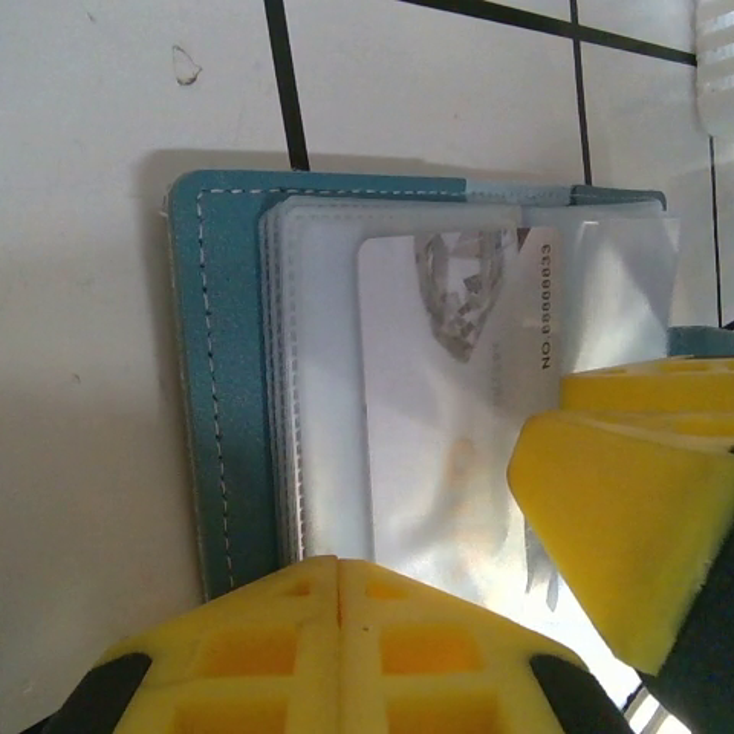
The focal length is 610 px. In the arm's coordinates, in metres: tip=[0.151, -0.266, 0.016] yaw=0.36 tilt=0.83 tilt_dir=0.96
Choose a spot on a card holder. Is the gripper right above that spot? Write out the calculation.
Card holder: at (225, 383)
Where the gripper would land: (290, 573)
Error right in the picture ≈ -0.016 m
Error up in the picture ≈ 0.033 m
Picture right, in the arm's axes = (cos(yaw), sin(yaw)) = (cos(0.36), sin(0.36)) = (0.936, 0.352)
Picture up, in the arm's axes = (-sin(yaw), cos(yaw)) = (-0.352, 0.936)
Move = error right * picture right + error up * picture up = -0.016 * (0.936, 0.352) + 0.033 * (-0.352, 0.936) = (-0.027, 0.025) m
Target = tip + move = (0.151, -0.266) + (-0.027, 0.025) = (0.124, -0.241) m
Length of the move = sqrt((-0.027)^2 + 0.025^2) = 0.037 m
Lined up (within 0.02 m)? 0.037 >= 0.02, so no
